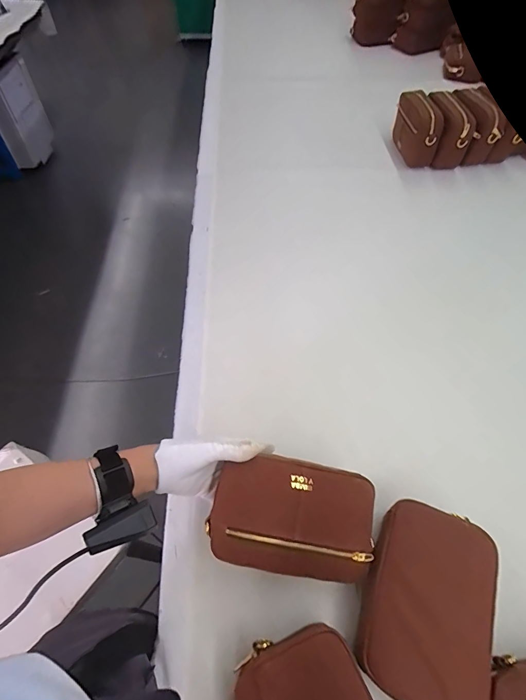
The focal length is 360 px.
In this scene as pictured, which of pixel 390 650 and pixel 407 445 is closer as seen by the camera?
pixel 390 650

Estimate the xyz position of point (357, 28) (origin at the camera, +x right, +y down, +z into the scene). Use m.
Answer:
(0.355, -1.204, 1.351)

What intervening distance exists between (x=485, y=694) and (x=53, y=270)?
1793 millimetres

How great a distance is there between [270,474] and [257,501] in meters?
0.033

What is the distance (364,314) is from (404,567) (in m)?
0.465

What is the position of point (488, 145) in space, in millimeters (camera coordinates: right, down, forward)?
(543, -495, 871)

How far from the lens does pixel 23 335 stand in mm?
1586

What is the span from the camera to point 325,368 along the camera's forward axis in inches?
29.48

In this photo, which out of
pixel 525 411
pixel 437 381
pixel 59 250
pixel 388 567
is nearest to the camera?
pixel 388 567

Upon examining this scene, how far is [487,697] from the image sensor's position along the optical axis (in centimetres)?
34.5

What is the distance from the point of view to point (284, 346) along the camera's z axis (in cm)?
74.5

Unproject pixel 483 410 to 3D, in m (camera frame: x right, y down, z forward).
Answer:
(0.408, 0.113, 0.668)

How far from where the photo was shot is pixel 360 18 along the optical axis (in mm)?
1325

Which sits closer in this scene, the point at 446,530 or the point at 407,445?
the point at 446,530

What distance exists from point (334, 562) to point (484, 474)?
0.372m

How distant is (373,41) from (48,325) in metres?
1.783

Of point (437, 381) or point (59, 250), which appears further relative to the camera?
point (59, 250)

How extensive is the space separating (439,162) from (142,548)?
1130 mm

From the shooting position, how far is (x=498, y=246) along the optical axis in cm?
76.4

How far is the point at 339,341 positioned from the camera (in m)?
0.748

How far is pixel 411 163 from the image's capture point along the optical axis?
91.6 centimetres

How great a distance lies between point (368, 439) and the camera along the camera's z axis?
2.373 ft

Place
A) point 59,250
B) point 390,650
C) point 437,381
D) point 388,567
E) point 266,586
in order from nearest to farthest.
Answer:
point 390,650 < point 388,567 < point 266,586 < point 437,381 < point 59,250
